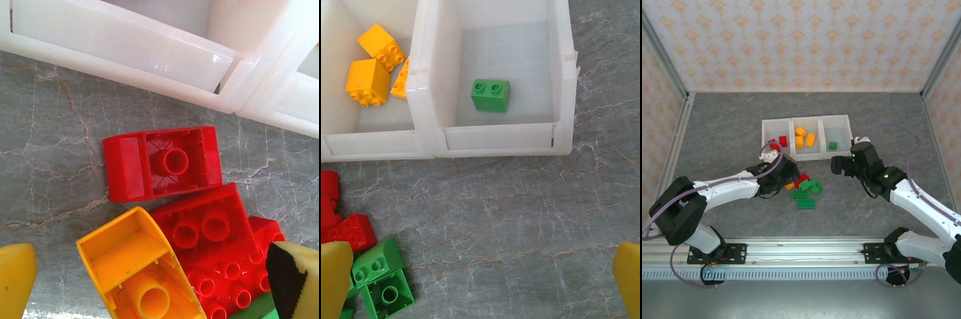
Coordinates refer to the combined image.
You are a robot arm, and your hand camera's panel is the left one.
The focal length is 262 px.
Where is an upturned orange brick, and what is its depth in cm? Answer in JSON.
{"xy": [135, 265], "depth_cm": 9.8}
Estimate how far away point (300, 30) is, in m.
0.101
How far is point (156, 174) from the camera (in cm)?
12.6
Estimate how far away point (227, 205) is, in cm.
12.6
